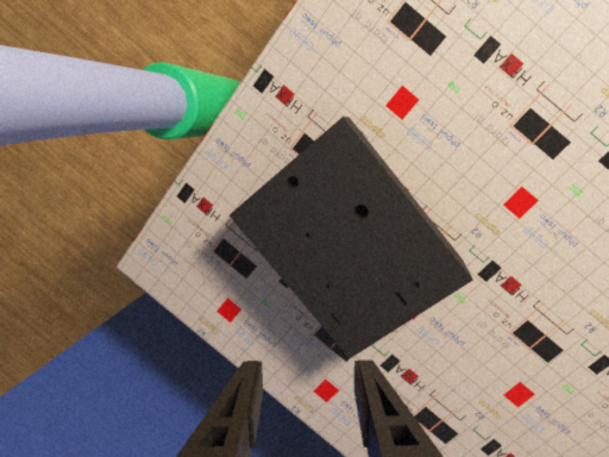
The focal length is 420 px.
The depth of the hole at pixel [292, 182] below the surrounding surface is 19 mm.
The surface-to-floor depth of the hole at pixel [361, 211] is 21 mm.
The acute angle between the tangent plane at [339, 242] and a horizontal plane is 0°.
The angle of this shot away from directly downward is 18°.
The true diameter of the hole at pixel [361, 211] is 16 mm.
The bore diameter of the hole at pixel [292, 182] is 13 mm.
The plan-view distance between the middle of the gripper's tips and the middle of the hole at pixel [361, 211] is 25 mm.
